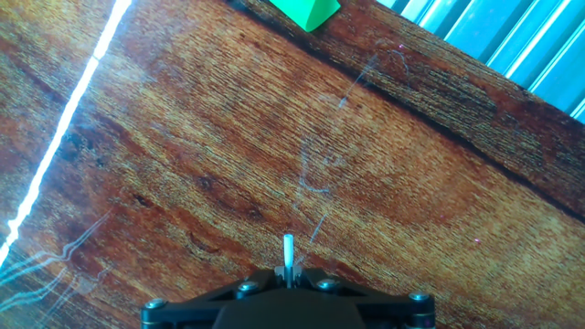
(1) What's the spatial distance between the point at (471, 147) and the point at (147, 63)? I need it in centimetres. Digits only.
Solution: 30
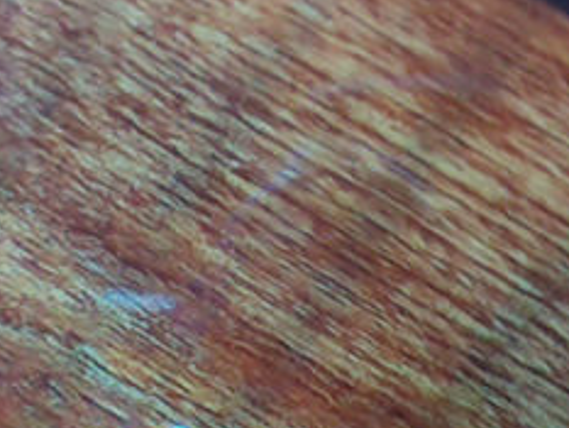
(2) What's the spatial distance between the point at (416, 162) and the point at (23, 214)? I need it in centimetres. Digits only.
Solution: 9
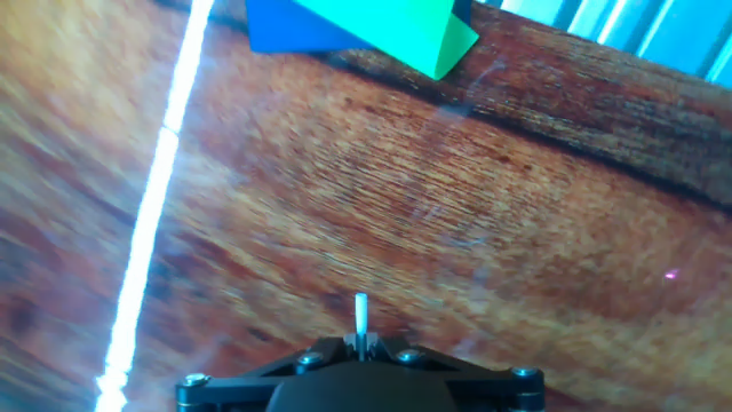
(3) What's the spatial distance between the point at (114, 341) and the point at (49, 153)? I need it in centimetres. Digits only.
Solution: 16
